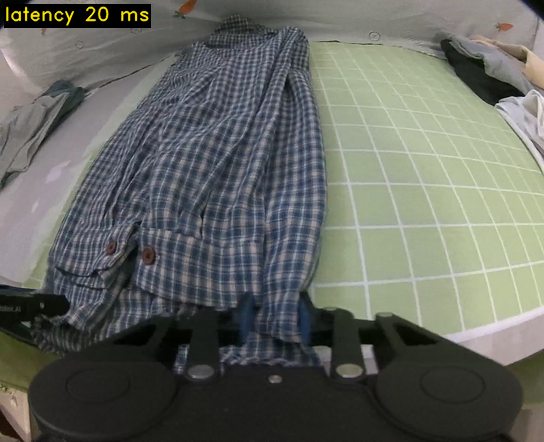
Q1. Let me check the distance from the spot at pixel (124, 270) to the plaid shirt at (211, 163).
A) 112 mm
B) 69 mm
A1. A

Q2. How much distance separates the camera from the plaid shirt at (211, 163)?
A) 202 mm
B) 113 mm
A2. A

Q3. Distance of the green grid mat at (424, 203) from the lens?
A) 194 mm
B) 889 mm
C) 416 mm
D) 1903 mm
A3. A

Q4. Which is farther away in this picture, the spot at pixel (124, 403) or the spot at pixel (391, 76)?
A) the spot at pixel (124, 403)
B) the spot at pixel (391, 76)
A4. B

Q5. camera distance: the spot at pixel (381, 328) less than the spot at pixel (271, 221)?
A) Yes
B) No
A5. A

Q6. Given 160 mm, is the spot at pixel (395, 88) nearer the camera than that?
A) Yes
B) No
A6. B

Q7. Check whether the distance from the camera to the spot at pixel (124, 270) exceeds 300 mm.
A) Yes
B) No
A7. B

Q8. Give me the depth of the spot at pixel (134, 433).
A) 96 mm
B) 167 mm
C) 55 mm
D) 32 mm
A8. D

